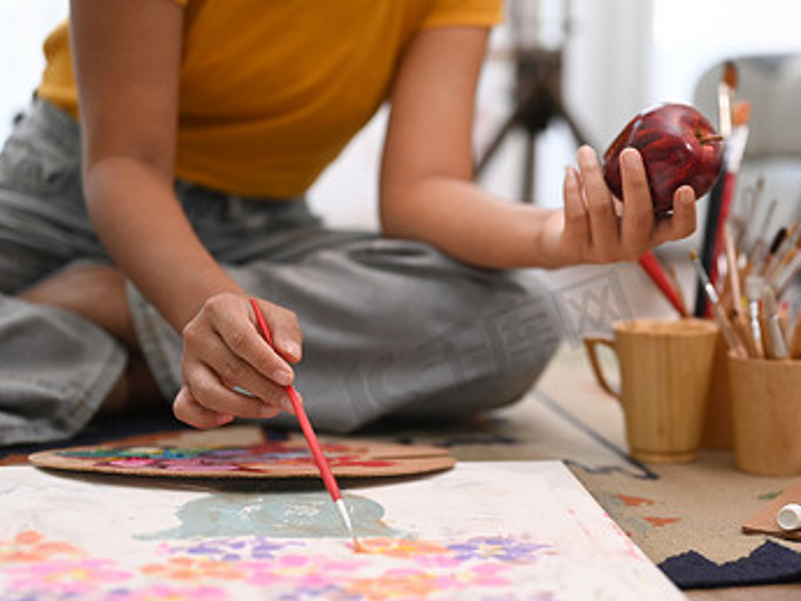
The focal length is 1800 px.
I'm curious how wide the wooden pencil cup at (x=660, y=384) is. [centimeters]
Around 7.8 cm across.

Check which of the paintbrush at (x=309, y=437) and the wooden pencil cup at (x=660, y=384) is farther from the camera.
Looks like the wooden pencil cup.

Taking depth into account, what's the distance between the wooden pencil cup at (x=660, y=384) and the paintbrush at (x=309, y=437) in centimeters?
Around 35.4 cm, point to point.

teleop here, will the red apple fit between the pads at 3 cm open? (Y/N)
N.

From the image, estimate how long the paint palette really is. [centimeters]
28.2 cm.

